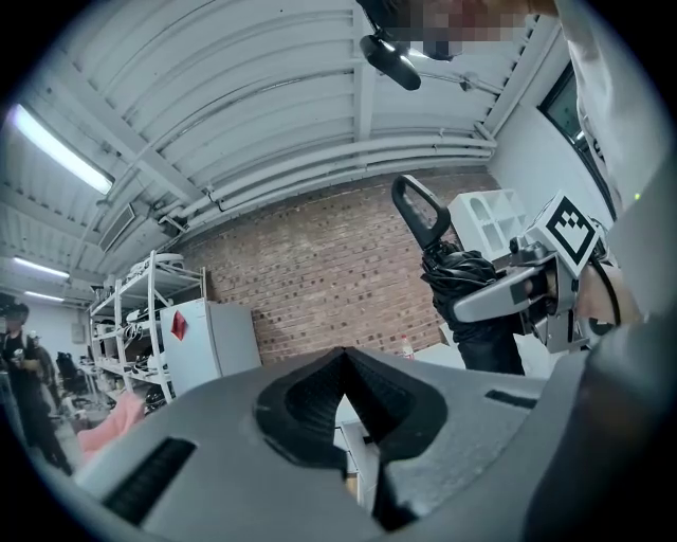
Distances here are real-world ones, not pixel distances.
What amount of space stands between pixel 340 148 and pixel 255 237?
1193 millimetres

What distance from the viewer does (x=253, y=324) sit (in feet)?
4.409

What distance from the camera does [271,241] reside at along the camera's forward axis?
152.3 centimetres

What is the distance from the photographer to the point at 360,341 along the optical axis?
1279 mm

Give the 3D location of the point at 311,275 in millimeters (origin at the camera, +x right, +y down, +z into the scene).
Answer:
(-262, 54, 1426)

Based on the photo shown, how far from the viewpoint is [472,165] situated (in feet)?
5.475

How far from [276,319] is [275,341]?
0.203 metres

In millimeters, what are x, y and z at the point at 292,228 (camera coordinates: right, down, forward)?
(-483, -419, 1543)

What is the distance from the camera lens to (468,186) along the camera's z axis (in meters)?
1.580

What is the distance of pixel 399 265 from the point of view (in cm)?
140.6

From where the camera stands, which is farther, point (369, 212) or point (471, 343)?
point (369, 212)

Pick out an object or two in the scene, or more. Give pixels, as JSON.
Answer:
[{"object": "strip lights", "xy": [58, 148]}]

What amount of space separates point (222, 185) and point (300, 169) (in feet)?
3.368

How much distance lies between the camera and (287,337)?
1315 mm

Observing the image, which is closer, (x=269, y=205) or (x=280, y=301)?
(x=280, y=301)

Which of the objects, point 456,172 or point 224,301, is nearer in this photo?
point 224,301

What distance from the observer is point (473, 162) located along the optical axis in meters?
1.624

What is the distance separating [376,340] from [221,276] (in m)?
1.661
